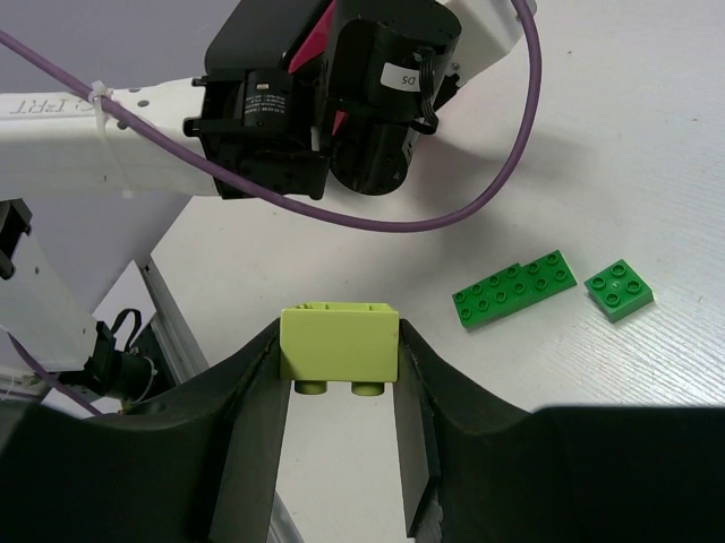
Please give distance of the surface at (340,310) from the surface at (194,428).
Answer: 6.7 centimeters
how far away is the surface at (340,310) from the camera in this shot
Answer: 12.4 centimeters
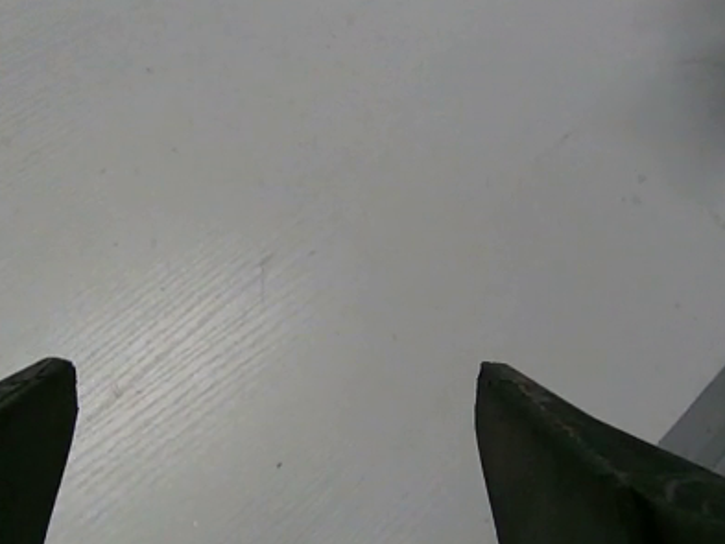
Please give distance of the surface at (124,47) from the surface at (414,203).
Answer: 19.1 centimeters
how far away is the surface at (320,332) from the camera in this shot
Answer: 37.5 centimeters
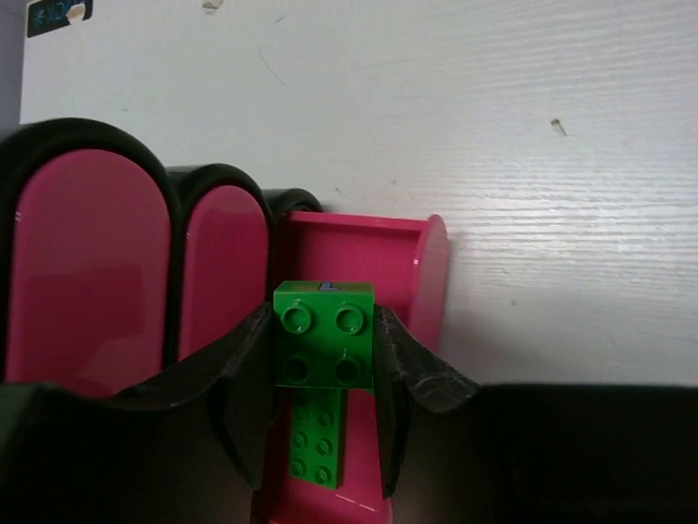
Please give distance of the surface at (405,352) from the surface at (654,217).
Answer: 16.4 centimeters
how far away is the surface at (654,217) from the camera in this shot
Answer: 19.3 centimeters
